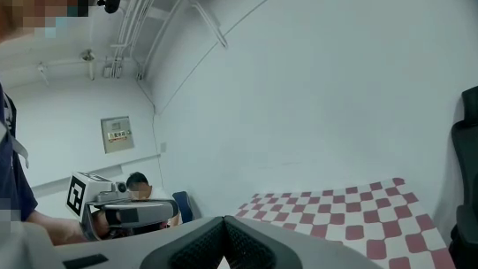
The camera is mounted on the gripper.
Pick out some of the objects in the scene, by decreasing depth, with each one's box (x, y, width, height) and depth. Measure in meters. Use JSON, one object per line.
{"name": "metal electrical panel", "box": [101, 116, 32, 37], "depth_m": 1.733}
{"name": "blue chair", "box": [172, 191, 22, 33], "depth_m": 1.723}

